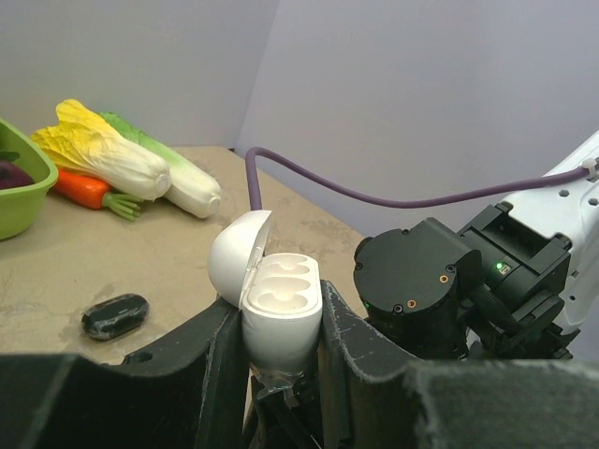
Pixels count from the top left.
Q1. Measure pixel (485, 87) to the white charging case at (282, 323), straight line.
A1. 732 mm.

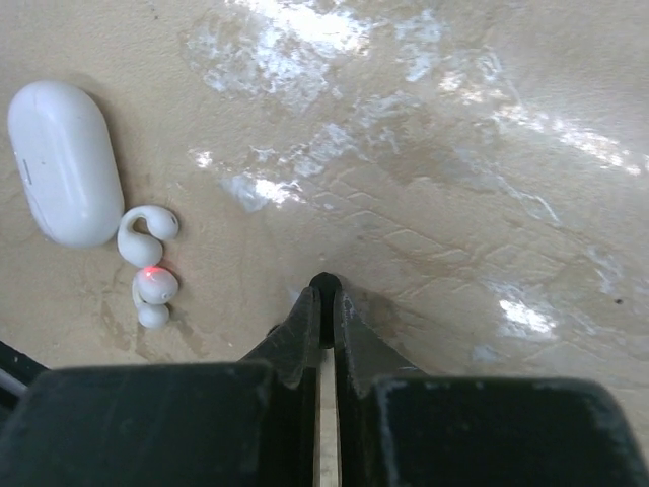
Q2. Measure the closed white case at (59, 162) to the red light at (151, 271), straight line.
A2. 54 mm.

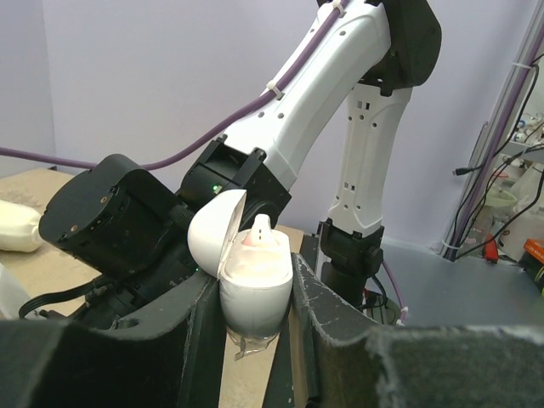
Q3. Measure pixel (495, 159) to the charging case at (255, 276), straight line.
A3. 728 mm.

